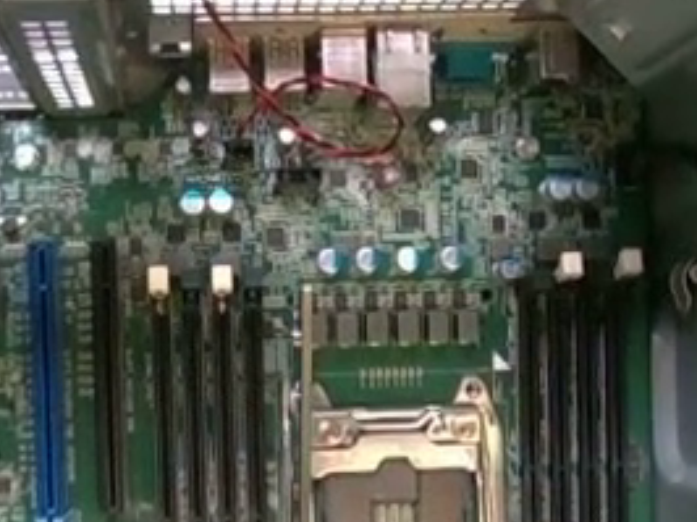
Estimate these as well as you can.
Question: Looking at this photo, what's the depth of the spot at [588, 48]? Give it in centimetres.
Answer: 36.4 centimetres.

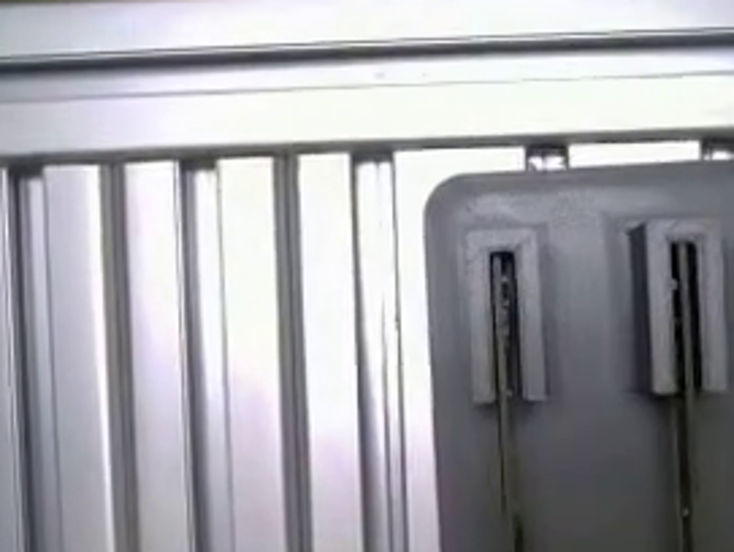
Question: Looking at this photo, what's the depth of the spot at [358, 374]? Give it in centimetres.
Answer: 24.5 centimetres.

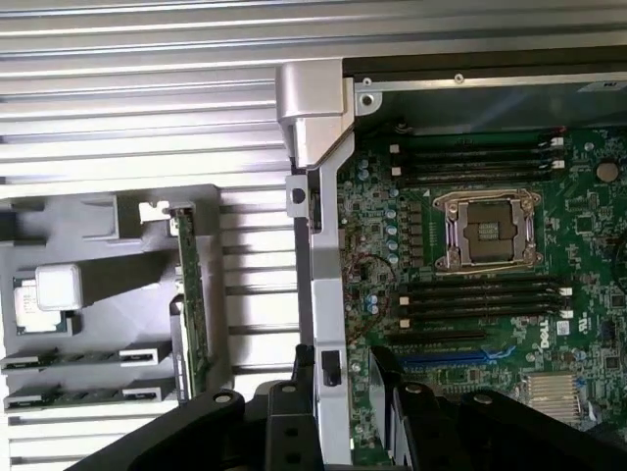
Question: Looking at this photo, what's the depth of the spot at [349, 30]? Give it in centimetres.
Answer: 37.2 centimetres.

